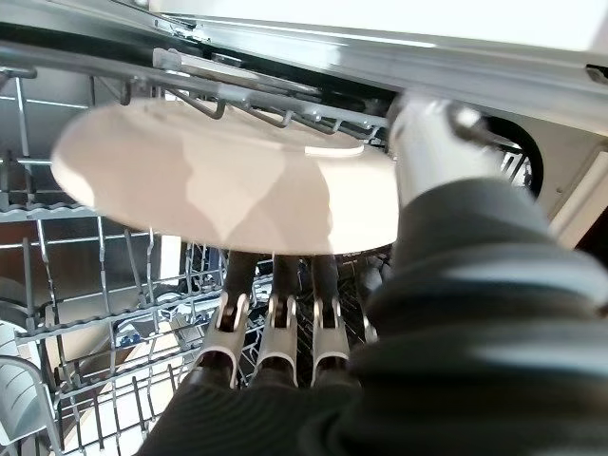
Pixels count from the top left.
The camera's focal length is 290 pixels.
**i need the depth for pixel 500,82
A rough figure will do.**
About 6 inches.

**What depth does the camera see pixel 573,67 at? A rough figure will do.**
About 5 inches.

**Tell me the distance from the viewpoint to pixel 532,99. A rough figure will do.**
About 6 inches.

**Pixel 584,111 is how far from the camera? A rough figure will do.**
About 5 inches.

**how far away is pixel 560,47 from the camera in this shot
A rough figure will do.**
About 5 inches.

**What is the direct line distance between pixel 532,99 and pixel 584,111? A rough figure will do.**
About 1 inch.

